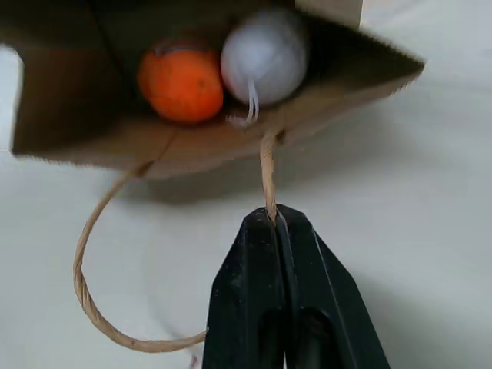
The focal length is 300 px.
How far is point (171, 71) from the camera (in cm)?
19.2
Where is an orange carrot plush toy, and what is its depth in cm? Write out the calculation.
Position in the image: (180, 80)
Edges: (137, 82), (221, 82)
Size in the image = 221 - 137 = 84 px
Physical size: about 5.7 cm
Depth = focal length * physical size / size in the image = 300 * 5.7 / 84 = 20.4 cm
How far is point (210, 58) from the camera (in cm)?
19.7
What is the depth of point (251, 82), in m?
0.182
